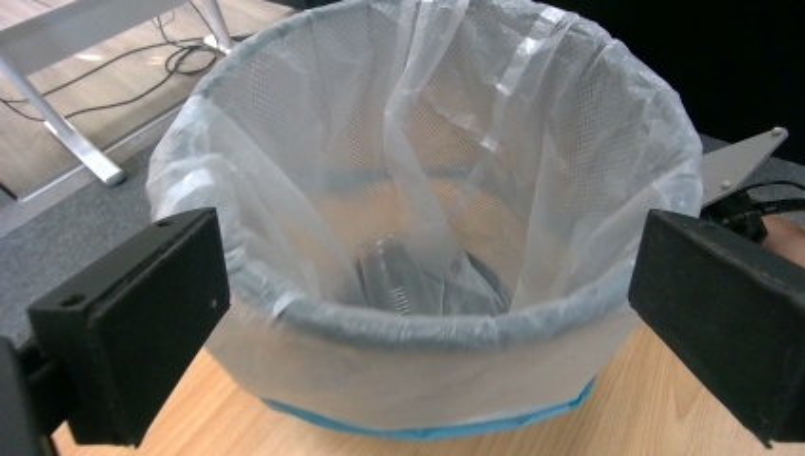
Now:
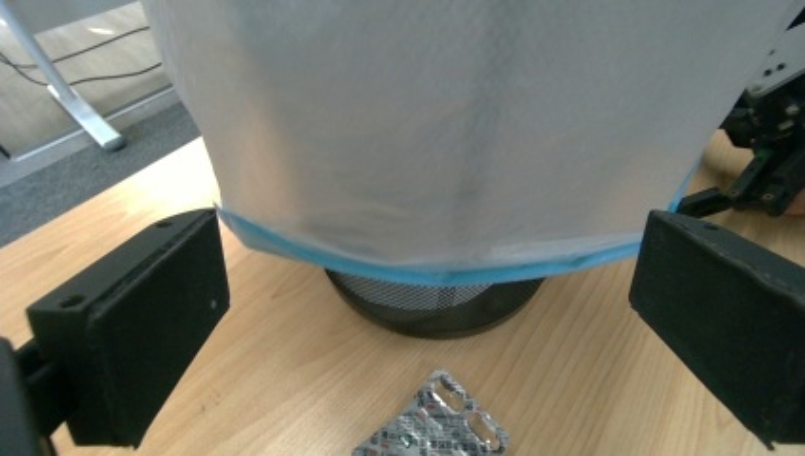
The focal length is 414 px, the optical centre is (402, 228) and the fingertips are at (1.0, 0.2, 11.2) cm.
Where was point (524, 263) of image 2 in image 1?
[481, 422]
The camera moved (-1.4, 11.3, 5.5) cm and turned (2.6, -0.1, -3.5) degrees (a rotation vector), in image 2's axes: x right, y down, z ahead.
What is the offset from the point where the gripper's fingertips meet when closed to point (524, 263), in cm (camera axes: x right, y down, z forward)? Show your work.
Match in image 1: (481, 422)
Lens distortion: small
Corrected for the turn = (481, 422) rotated by (-2.6, 0.1, 3.5) degrees = (471, 450)
Shift in y = 450 - 263 = 187 px
Pixels from centre = 450 - 228 = 222 px
Depth = (focal length * move down - pixels from centre * move ahead) / shift = (414 * 11.3 - 222 * 5.5) / 187 = (4678.2 - 1221) / 187 = 3457.2 / 187 = 18.5 cm
Right of the camera = (x - centre x) * depth / focal length = (524 - 402) * 18.5 / 414 = 5.5 cm
Down from the camera = (y - centre y) * depth / focal length = (263 - 228) * 18.5 / 414 = 1.6 cm
Offset = (right, down, depth) - fingertips = (5.5, 1.6, 18.5) - (1.0, 0.2, 11.2) = (4.5, 1.4, 7.3) cm
Would closing now pinch that exact spot? no
